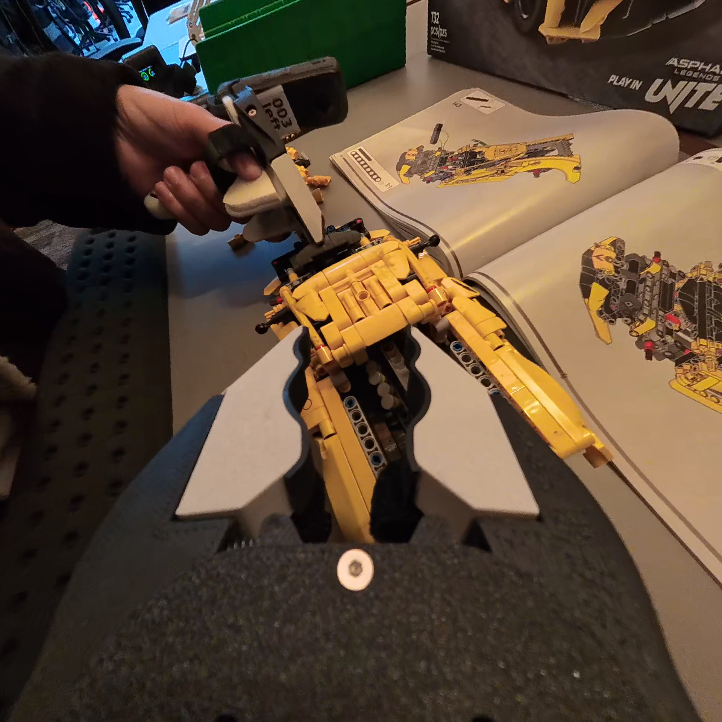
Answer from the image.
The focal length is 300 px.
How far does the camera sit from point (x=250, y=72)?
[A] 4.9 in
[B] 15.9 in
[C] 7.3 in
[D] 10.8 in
[B] 15.9 in
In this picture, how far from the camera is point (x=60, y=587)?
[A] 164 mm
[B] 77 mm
[A] 164 mm
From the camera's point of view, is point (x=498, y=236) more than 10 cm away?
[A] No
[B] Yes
[B] Yes
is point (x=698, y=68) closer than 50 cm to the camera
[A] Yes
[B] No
[A] Yes
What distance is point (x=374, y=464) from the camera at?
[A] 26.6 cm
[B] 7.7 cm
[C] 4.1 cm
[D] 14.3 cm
[D] 14.3 cm
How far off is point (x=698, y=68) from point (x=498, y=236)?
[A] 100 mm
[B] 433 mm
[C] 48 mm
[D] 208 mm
[D] 208 mm
